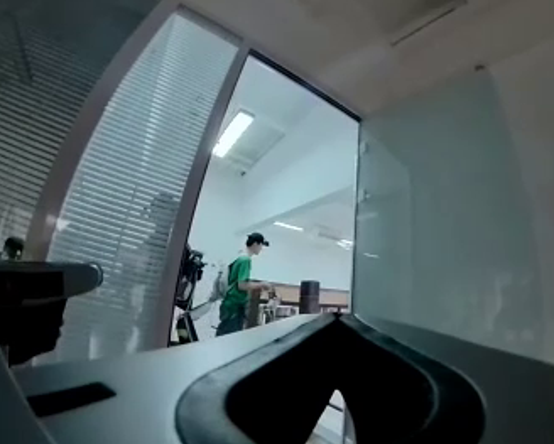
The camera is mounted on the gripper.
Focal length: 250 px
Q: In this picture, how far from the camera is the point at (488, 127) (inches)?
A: 32.8 inches
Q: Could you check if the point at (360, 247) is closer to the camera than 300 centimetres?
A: Yes
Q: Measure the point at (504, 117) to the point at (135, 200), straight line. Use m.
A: 1.567 metres
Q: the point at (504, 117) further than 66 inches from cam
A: No
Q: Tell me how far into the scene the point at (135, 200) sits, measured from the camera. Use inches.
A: 37.2 inches
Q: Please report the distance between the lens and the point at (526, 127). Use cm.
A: 68.5 centimetres
